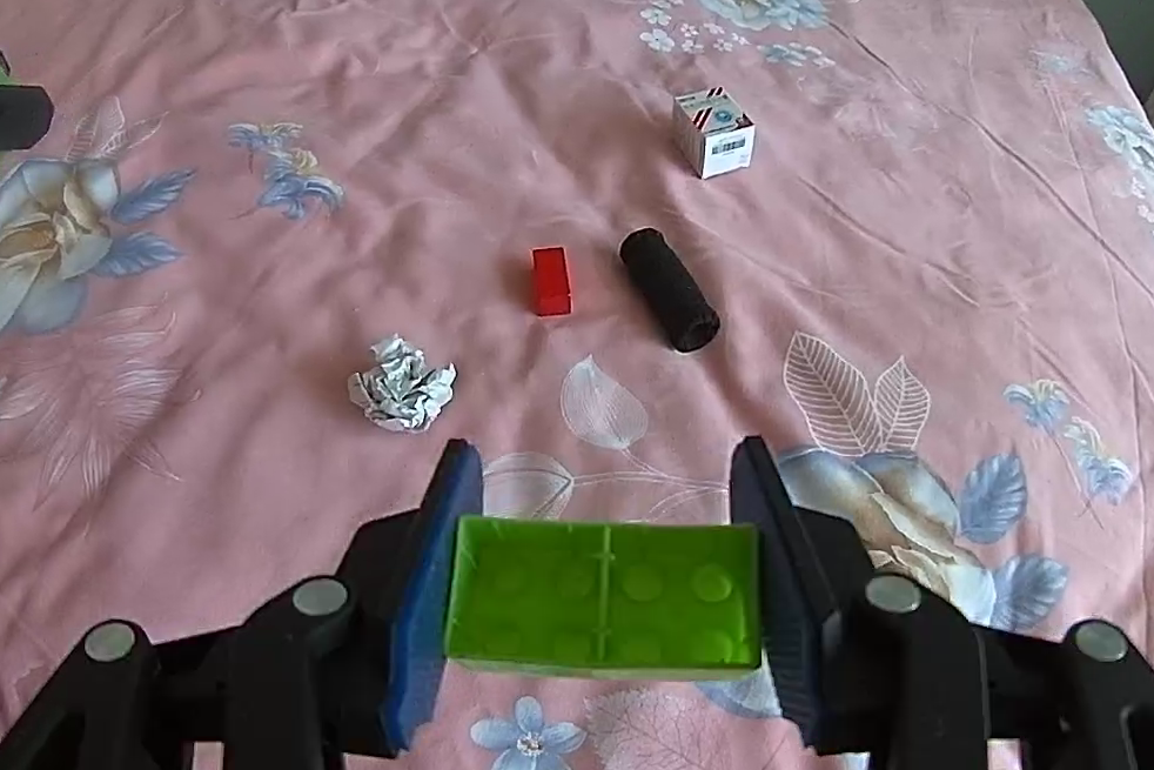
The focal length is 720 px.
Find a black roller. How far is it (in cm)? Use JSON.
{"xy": [668, 293], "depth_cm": 45.3}
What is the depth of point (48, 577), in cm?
26.6
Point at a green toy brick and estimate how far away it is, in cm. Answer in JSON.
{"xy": [606, 595], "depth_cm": 9.2}
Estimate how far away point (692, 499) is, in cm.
36.8
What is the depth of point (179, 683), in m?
0.06
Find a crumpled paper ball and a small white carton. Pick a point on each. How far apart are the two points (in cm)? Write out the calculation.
Crumpled paper ball: pixel (401, 383), depth ~ 36.3 cm
Small white carton: pixel (715, 131), depth ~ 53.5 cm
Gap across the image ~ 25.3 cm
Depth gap = 53.5 - 36.3 = 17.2 cm
Total distance = sqrt(gap across the image**2 + depth gap**2) = sqrt(25.3**2 + 17.2**2) = 30.6 cm
